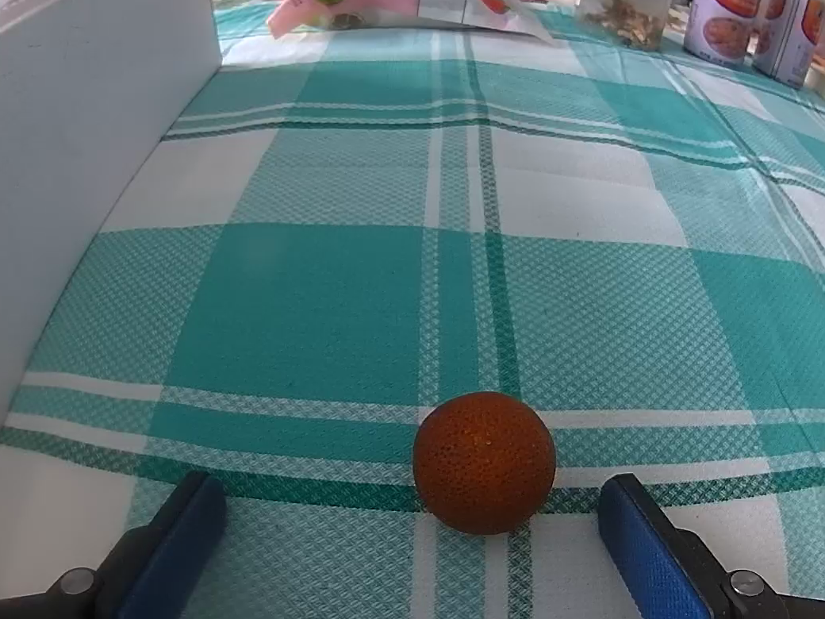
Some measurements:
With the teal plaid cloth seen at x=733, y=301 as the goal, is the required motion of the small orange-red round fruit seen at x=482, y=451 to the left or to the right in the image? right
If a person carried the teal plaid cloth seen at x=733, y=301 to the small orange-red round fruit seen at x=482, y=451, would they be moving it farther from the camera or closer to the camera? closer
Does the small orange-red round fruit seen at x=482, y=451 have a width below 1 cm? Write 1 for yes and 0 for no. 0
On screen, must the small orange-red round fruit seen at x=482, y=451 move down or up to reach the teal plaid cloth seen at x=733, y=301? up
